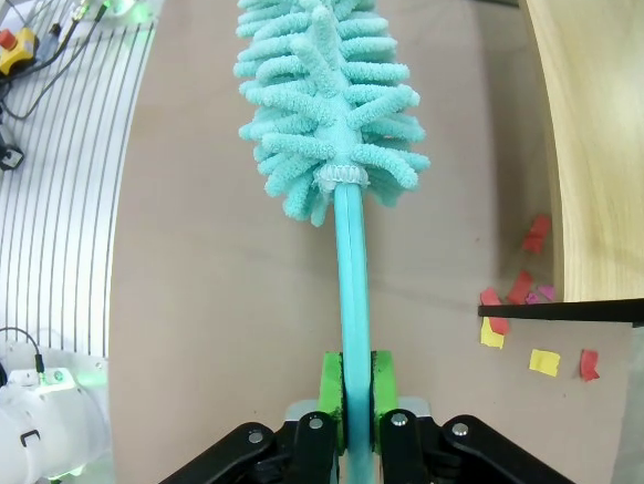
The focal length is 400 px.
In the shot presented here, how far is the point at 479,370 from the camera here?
0.362m

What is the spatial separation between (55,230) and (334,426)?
64.7cm

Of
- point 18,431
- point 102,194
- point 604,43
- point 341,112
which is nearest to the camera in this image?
point 341,112

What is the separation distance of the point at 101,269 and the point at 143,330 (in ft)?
0.725

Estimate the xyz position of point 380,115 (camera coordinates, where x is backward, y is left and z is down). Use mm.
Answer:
(-166, -25, -55)

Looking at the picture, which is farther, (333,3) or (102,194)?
(102,194)

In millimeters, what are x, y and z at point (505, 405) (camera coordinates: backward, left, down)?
(-354, -187, 167)

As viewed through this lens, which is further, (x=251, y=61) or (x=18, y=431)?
(x=18, y=431)

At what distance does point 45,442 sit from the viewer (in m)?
0.380

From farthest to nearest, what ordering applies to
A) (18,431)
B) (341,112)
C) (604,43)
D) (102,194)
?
1. (102,194)
2. (18,431)
3. (604,43)
4. (341,112)

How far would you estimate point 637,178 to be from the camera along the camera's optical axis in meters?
0.220

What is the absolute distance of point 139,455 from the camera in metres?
0.371

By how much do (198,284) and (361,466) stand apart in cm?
30.7

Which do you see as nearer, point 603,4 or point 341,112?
point 341,112

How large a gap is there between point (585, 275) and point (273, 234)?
0.284m

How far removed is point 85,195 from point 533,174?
64.1 centimetres

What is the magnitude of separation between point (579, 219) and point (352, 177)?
16.4 cm

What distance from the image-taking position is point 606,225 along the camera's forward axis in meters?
0.217

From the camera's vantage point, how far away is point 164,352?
386 mm

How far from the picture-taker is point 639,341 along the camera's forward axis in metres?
1.107

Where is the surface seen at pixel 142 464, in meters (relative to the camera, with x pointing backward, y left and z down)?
(-0.369, 0.206, 0.249)

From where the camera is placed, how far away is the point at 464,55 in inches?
16.27

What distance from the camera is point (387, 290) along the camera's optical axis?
38.1 cm
